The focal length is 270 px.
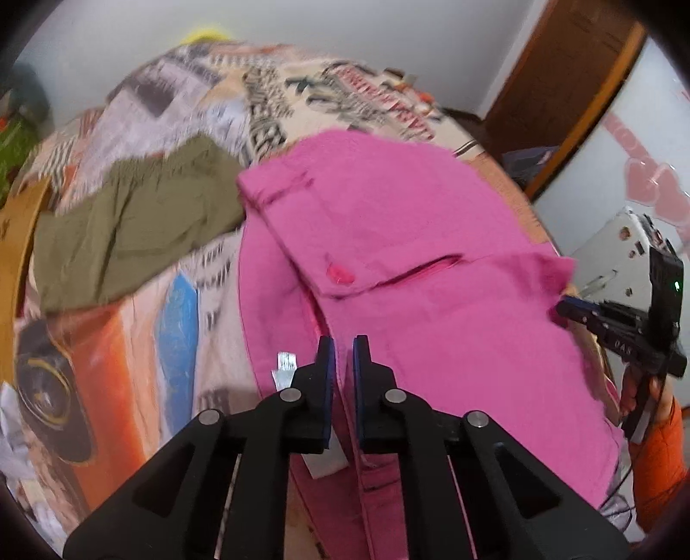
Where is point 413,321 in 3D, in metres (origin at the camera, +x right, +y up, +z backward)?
(0.042, -0.026, -0.159)

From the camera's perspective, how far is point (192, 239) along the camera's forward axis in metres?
0.24

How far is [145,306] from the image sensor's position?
7.43 inches

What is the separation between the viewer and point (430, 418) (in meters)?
0.07

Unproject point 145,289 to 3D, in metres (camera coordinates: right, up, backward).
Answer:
(-0.193, -0.011, -0.203)

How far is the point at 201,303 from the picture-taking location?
0.17 m

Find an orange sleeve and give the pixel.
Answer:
(660, 465)

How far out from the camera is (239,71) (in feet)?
1.16

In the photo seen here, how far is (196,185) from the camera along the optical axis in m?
0.27

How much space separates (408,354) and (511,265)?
0.15 metres

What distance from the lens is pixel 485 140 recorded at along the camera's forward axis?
5.621 ft

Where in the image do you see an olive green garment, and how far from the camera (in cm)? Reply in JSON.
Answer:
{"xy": [129, 232], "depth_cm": 22.0}

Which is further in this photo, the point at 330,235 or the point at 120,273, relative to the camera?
the point at 120,273

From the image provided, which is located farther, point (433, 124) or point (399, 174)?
point (433, 124)

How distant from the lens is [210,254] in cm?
20.9

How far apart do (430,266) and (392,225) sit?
0.140 ft

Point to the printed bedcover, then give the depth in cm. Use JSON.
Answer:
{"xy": [142, 344], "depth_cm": 16.5}

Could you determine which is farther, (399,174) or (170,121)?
(170,121)

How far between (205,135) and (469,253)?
357 millimetres

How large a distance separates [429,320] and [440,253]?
5.7 centimetres
